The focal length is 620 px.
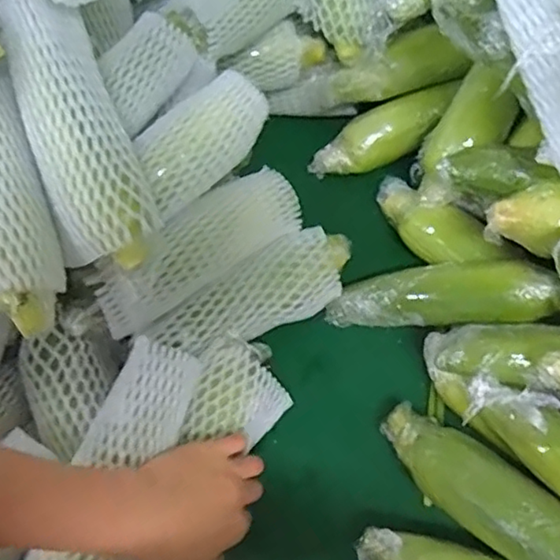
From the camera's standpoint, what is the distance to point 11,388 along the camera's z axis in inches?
20.25

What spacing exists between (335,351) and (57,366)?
24.8cm

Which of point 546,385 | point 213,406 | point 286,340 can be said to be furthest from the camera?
point 286,340

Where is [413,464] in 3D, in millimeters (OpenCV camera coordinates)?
(108, 149, 497)

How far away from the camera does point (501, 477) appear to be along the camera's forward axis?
464mm

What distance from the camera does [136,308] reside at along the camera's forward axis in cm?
51.4

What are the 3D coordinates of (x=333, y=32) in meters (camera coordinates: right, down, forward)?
(0.053, -0.244, 0.622)

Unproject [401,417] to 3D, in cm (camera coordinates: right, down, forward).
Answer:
(10.0, 11.4, 51.1)

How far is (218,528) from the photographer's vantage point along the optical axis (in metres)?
0.422

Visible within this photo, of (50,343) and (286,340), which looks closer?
(50,343)

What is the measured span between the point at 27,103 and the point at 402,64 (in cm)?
37.2

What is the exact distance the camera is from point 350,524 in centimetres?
51.3

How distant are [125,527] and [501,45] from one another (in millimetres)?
412

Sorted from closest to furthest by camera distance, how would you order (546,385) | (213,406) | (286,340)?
(546,385)
(213,406)
(286,340)

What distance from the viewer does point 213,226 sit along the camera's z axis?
0.555 metres

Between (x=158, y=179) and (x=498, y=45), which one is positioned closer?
(x=498, y=45)

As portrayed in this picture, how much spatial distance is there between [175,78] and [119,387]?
0.898ft

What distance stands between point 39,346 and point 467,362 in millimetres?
341

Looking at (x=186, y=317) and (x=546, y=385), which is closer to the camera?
(x=546, y=385)

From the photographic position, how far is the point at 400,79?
65.0 centimetres

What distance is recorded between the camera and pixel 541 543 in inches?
16.69

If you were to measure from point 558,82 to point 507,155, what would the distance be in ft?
0.348

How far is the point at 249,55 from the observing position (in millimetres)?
633
